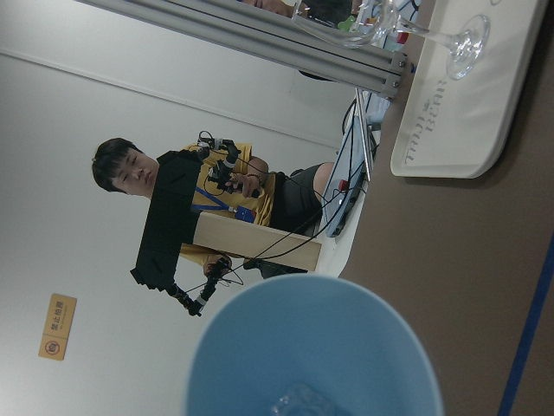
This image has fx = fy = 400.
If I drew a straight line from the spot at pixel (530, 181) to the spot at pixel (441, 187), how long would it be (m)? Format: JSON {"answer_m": 0.128}
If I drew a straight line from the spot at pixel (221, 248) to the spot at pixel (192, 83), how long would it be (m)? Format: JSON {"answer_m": 1.483}
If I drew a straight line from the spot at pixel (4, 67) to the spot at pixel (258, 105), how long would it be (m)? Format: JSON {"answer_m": 1.452}
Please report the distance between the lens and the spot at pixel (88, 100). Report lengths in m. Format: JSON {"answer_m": 2.330}
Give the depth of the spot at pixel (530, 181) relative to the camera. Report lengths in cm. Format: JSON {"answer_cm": 30.1}
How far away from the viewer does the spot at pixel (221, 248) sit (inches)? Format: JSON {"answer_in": 48.9}
